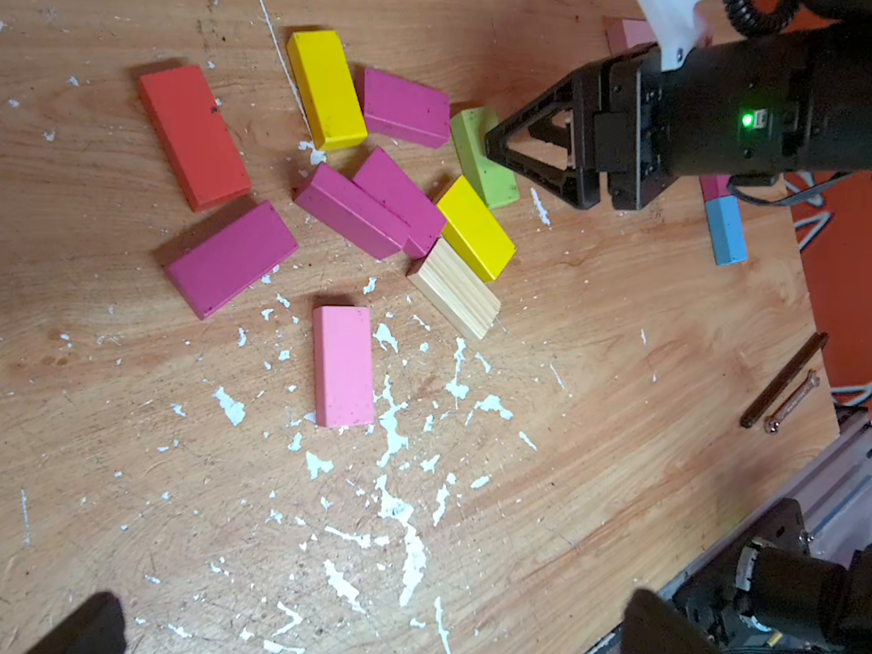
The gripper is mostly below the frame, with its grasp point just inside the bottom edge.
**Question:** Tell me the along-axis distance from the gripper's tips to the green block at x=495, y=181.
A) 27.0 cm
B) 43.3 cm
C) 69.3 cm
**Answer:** A)

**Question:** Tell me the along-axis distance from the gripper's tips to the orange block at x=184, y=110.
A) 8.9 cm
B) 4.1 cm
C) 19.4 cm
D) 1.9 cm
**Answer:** C)

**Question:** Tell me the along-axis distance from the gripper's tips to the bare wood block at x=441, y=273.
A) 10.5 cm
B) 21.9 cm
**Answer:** B)

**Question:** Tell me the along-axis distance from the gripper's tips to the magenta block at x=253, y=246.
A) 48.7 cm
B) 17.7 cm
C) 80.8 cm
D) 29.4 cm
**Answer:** B)

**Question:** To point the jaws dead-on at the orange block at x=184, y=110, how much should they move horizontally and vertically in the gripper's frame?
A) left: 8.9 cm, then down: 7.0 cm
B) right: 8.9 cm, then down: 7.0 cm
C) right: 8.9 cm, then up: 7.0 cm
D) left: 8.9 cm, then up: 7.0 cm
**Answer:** D)

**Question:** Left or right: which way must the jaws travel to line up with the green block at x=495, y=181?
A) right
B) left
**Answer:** A)

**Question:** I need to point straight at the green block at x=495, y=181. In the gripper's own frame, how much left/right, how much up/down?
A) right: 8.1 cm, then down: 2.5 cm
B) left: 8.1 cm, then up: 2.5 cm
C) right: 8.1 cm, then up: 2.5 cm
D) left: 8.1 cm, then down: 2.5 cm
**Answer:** C)

